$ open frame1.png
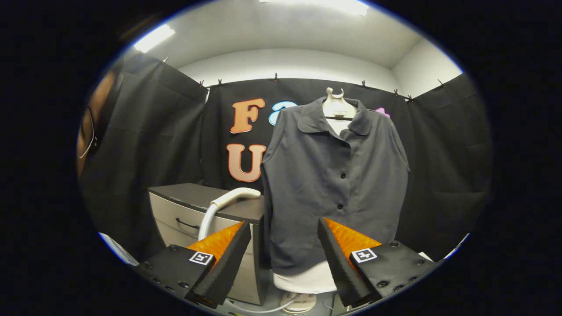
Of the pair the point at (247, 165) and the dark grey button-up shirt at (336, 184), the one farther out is the point at (247, 165).
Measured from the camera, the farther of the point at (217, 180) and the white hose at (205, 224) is the point at (217, 180).
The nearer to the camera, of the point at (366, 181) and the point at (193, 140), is the point at (366, 181).
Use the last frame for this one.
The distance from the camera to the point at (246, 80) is 113.7 centimetres.
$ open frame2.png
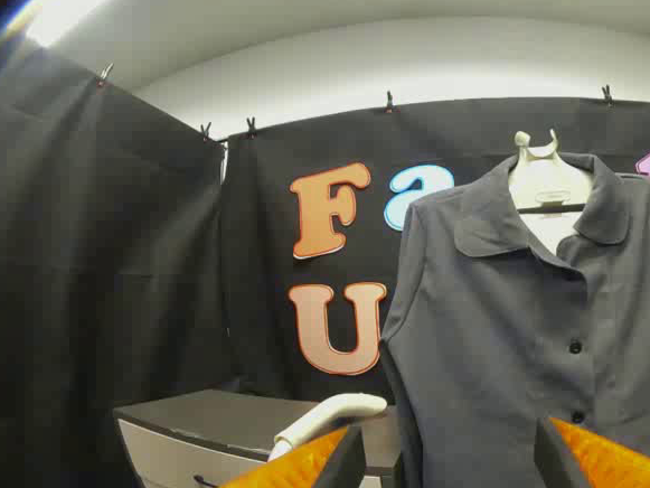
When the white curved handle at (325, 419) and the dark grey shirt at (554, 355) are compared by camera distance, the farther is the white curved handle.
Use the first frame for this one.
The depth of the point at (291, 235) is 36.7 centimetres.
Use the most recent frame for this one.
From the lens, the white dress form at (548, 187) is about 42.7 centimetres away.
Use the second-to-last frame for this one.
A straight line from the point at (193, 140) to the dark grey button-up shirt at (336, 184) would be 114.6 centimetres long.
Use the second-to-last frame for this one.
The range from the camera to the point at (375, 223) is 32.8 centimetres.
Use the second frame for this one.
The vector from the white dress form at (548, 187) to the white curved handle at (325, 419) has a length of 52.6 centimetres.
